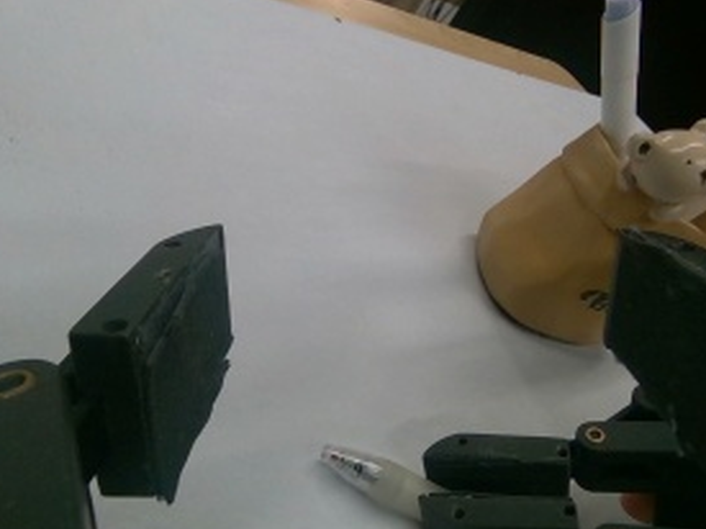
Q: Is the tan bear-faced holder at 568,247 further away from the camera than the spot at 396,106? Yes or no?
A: No
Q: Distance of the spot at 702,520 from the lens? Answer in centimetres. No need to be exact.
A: ~16 cm
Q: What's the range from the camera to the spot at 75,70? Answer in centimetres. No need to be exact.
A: ~22 cm
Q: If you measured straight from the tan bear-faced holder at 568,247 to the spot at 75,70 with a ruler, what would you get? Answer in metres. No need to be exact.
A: ~0.20 m
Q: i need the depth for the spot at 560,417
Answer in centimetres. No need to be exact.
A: ~22 cm
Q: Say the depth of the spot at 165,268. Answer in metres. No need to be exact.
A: ~0.08 m
